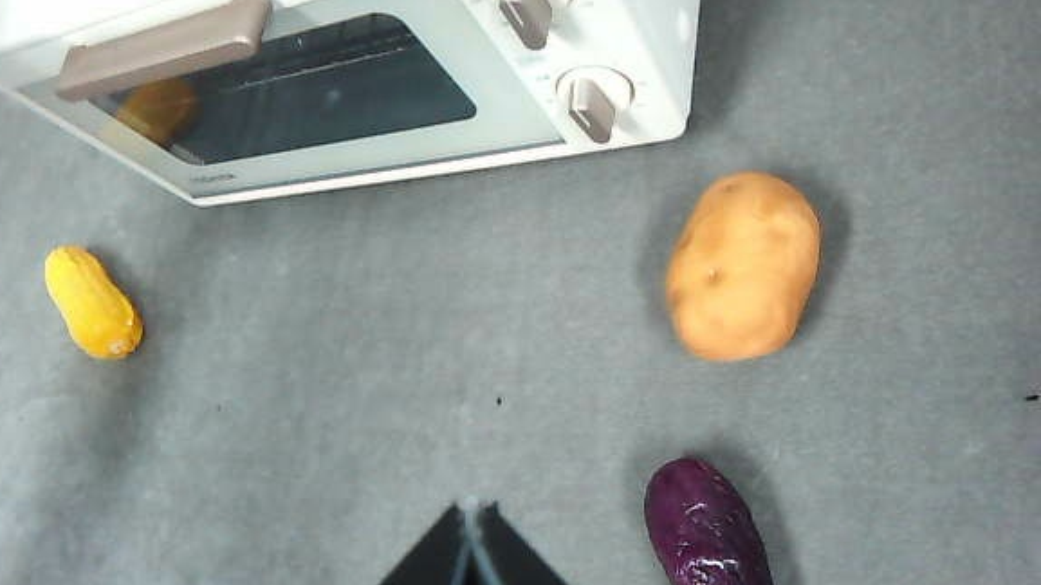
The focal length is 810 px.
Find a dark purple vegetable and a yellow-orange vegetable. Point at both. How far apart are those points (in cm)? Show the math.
Dark purple vegetable: at (702, 531), depth ≈ 34.5 cm
Yellow-orange vegetable: at (742, 269), depth ≈ 35.8 cm
Difference in the image plane ≈ 11.4 cm
Depth difference = 35.8 - 34.5 = 1.3 cm
Total distance = sqrt(difference in the image plane^2 + depth difference^2) = sqrt(11.4^2 + 1.3^2) = 11.5 cm
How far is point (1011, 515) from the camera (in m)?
0.332
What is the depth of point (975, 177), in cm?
37.6
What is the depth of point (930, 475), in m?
0.349
